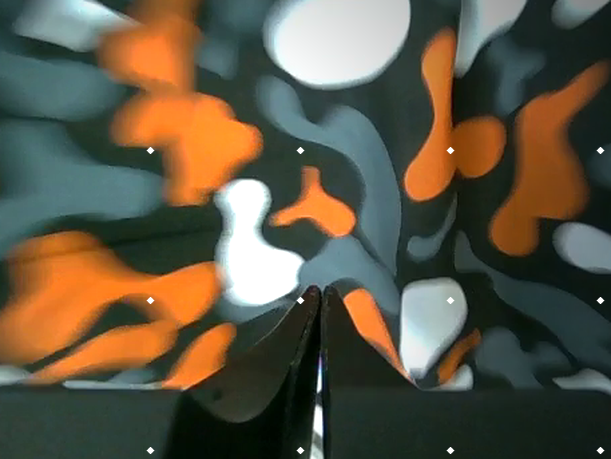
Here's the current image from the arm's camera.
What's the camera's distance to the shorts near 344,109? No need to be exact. 165 mm
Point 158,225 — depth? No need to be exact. 186 mm
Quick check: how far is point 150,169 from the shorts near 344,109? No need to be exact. 69 mm
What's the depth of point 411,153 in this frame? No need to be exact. 166 mm
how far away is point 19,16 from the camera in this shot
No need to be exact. 168 mm
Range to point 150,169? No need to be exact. 180 mm
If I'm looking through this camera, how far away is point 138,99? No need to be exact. 175 mm
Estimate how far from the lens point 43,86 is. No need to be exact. 173 mm
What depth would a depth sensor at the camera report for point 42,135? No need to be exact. 176 mm
